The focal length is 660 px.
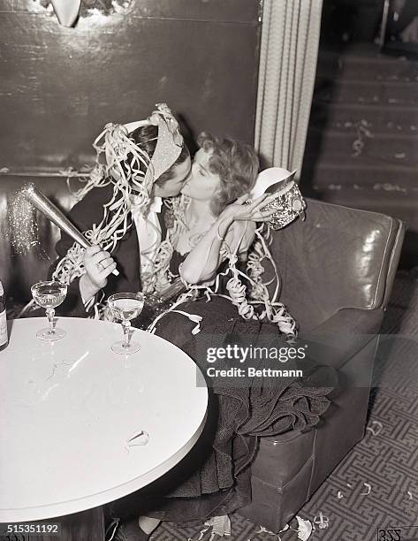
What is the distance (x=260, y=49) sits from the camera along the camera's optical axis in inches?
102

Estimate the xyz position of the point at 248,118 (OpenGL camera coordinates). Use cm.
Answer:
(16, 62, -271)

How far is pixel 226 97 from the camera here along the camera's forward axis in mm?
2676

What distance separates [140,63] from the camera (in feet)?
8.48

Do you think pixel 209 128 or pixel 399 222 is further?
pixel 209 128

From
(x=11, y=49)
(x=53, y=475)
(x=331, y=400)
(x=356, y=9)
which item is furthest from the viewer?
(x=356, y=9)

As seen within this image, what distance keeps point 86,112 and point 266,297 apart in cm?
105

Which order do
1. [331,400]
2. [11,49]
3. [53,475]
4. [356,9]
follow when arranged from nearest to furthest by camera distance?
1. [53,475]
2. [331,400]
3. [11,49]
4. [356,9]

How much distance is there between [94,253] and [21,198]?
499 millimetres

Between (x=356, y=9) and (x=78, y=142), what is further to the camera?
(x=356, y=9)

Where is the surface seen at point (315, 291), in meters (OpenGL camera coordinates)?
(0.36, -0.07, -2.23)

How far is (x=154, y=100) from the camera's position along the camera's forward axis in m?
2.64

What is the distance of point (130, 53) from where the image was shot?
8.43 feet

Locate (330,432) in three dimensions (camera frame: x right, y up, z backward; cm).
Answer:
(38, -51, -211)

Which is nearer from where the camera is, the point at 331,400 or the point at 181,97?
the point at 331,400

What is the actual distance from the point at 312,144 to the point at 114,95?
324 cm

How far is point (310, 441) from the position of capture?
1.99 m

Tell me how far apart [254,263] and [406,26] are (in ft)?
16.1

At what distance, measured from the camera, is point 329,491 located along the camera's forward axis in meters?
2.18

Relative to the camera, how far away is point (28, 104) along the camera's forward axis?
2574 millimetres

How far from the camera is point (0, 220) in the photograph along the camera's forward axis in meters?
2.26

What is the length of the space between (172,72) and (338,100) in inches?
143

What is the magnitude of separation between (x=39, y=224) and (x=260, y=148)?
37.3 inches
